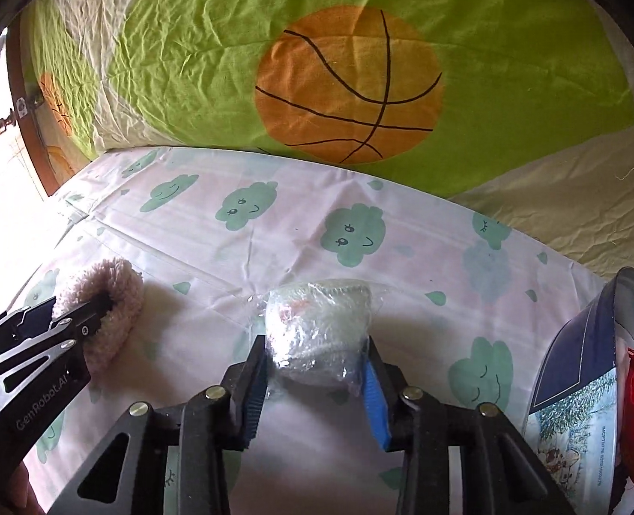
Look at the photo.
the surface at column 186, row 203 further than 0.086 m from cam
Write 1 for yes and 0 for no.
1
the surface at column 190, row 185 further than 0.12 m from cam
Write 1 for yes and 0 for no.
1
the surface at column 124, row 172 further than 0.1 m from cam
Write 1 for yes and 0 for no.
1
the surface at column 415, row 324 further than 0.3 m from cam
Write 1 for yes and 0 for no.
0
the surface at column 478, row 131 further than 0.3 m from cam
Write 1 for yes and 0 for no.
0
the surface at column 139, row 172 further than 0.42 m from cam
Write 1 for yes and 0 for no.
0
